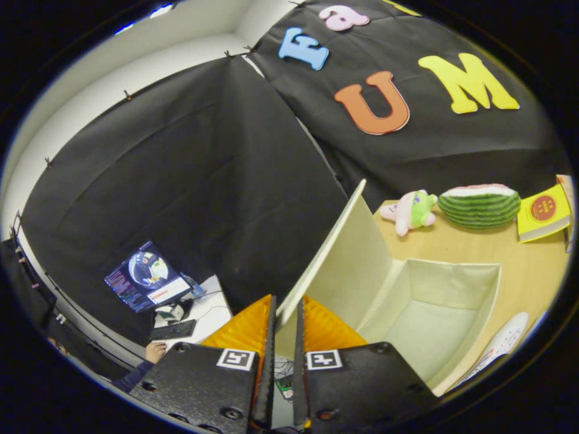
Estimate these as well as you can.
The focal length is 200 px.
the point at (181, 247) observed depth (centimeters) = 95.1
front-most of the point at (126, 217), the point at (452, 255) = point at (452, 255)
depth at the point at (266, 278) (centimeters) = 110.0
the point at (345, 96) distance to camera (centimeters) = 78.7
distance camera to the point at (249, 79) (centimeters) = 91.9
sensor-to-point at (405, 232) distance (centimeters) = 60.4
